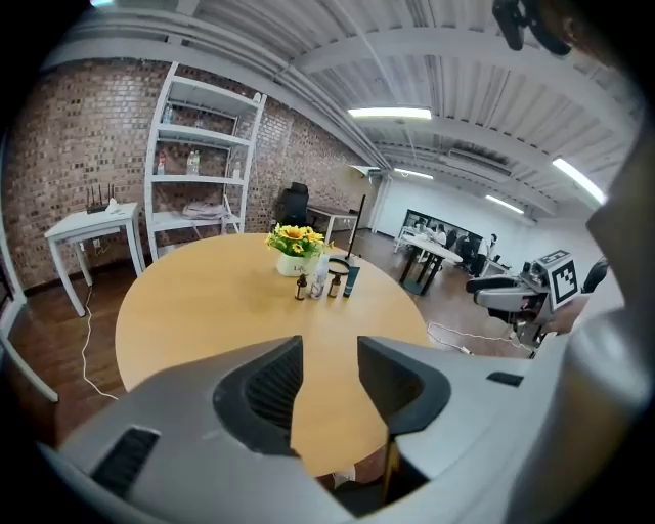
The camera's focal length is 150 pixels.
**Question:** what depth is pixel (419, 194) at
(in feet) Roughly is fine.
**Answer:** 15 feet

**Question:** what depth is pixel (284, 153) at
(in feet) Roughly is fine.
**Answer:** 7 feet

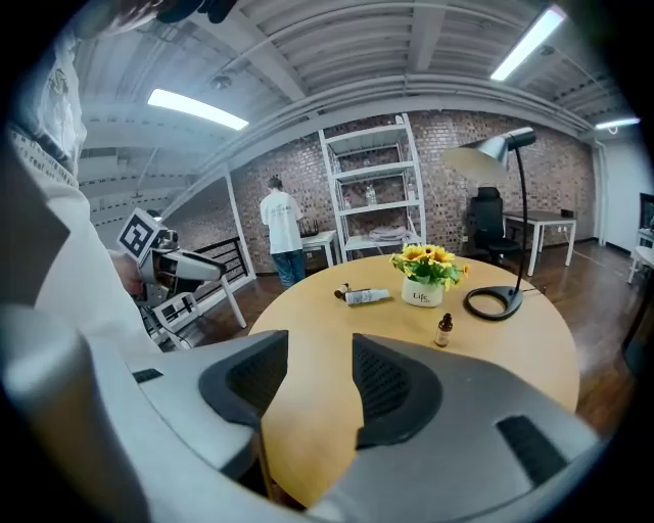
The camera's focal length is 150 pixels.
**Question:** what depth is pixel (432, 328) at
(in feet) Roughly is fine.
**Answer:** 1 foot

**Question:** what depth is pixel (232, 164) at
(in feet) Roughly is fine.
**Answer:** 9 feet

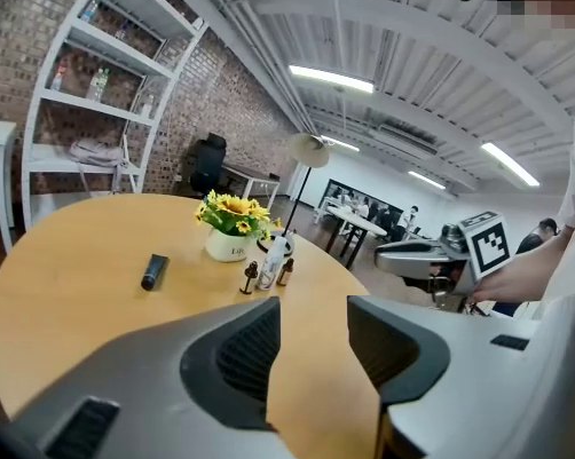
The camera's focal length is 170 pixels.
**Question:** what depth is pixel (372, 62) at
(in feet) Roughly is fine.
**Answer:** 5 feet

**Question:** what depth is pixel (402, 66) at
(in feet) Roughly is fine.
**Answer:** 4 feet

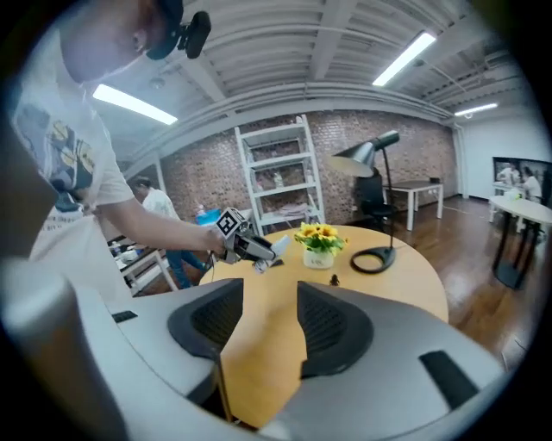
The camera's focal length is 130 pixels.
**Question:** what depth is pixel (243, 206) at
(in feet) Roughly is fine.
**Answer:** 8 feet

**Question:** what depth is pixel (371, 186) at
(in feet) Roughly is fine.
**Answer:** 6 feet

